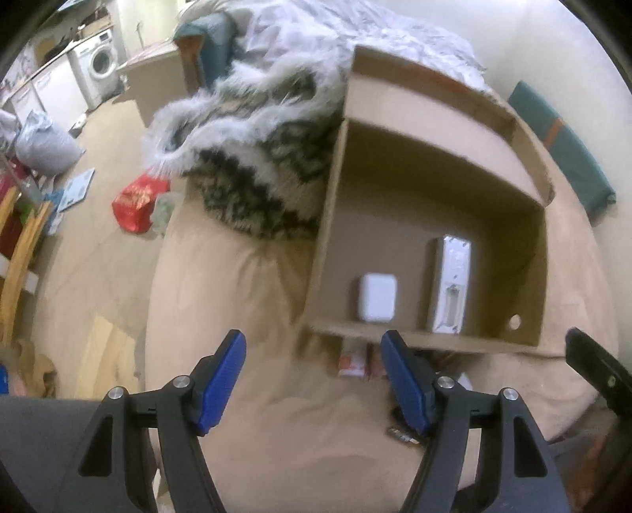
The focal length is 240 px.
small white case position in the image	<377, 297>
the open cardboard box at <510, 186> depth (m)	0.20
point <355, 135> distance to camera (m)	0.21
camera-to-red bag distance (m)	0.73
